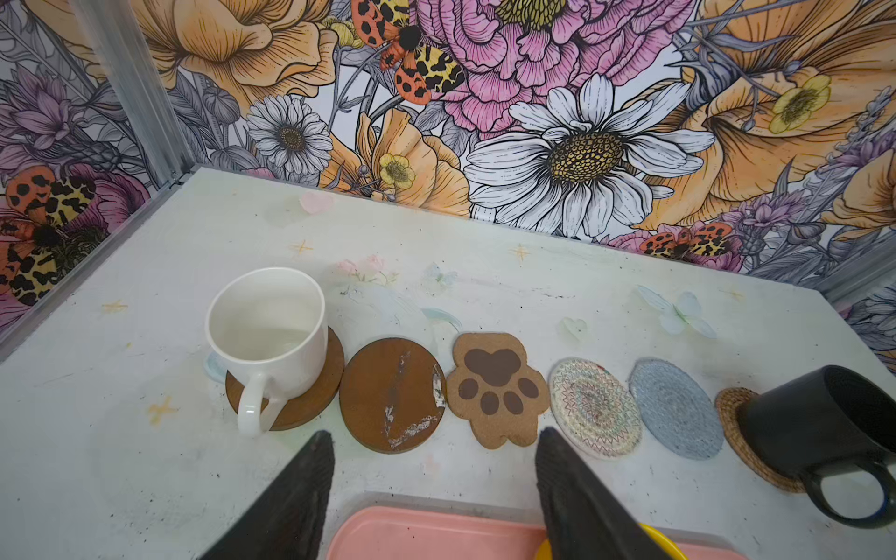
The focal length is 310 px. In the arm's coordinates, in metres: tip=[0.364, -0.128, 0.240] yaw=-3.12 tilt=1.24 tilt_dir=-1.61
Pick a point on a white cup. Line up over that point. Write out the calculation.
White cup: at (266, 319)
Spot straight below the gripper: (383, 541)
Error right in the image ≈ -0.126 m
Error up in the image ≈ 0.140 m
Image right, in the arm's axes = (cos(yaw), sin(yaw)) = (cos(-3.12), sin(-3.12)) = (-1.000, -0.022)
Image up, in the arm's axes = (-sin(yaw), cos(yaw)) = (0.022, -1.000)
Move = error right × image right + error up × image up = -0.126 × (-1.000, -0.022) + 0.140 × (0.022, -1.000) = (0.129, -0.137) m
Goal = tip + move = (0.364, -0.128) + (0.129, -0.137) = (0.493, -0.265) m
Distance to move = √(0.129² + (-0.137)²) = 0.188 m
Lined up before moving (within 0.02 m)? 0.188 ≥ 0.02, so no
